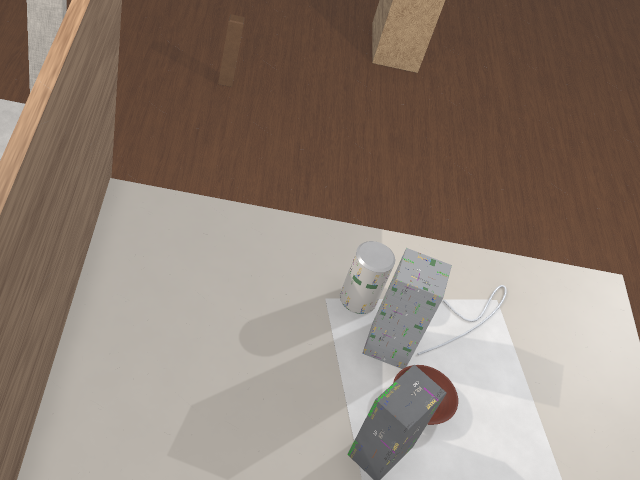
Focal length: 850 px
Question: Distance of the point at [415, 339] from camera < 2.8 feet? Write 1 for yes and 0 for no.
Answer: 0

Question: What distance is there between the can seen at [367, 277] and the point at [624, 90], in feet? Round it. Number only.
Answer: 9

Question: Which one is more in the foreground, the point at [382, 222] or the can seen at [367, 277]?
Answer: can seen at [367, 277]

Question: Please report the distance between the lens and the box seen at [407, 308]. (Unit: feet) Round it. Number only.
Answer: 4

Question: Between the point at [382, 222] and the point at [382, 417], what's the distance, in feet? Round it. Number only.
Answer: 5

